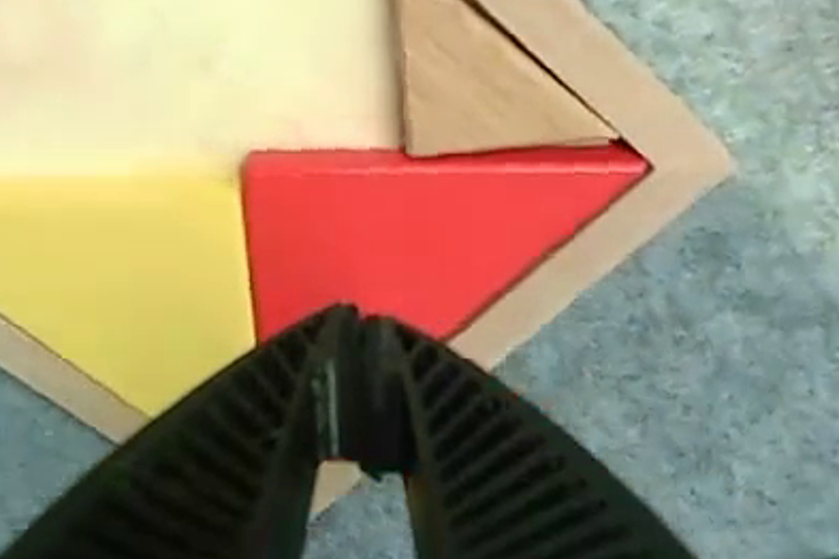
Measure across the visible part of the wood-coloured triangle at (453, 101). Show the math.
Physical span ≈ 2.4 cm
Edge pixels: (410, 152), (507, 39)
Span in pixels = √((507 - 410)² + (152 - 39)²) = 149 px
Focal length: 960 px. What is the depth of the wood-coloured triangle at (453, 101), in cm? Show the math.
Depth = focal length × physical span / span in pixels = 960 × 2.4 / 149 = 15.5 cm
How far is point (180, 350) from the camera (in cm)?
17.5
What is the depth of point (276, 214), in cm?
16.1
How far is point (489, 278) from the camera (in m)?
0.167
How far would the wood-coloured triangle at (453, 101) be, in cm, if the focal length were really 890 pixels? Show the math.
Depth = focal length × physical span / span in pixels = 890 × 2.4 / 149 = 14.3 cm
